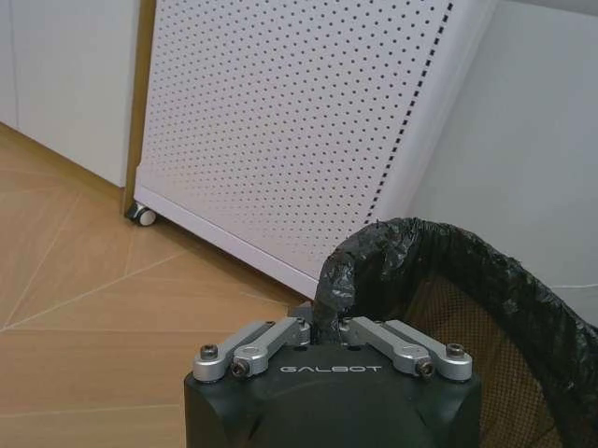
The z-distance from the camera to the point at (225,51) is 64.2 cm.
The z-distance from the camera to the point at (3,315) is 54.1 cm.
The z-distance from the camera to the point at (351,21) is 53.2 cm.
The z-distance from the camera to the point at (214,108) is 68.3 cm.
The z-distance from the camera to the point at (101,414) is 45.3 cm.
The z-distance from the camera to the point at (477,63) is 87.7 cm.
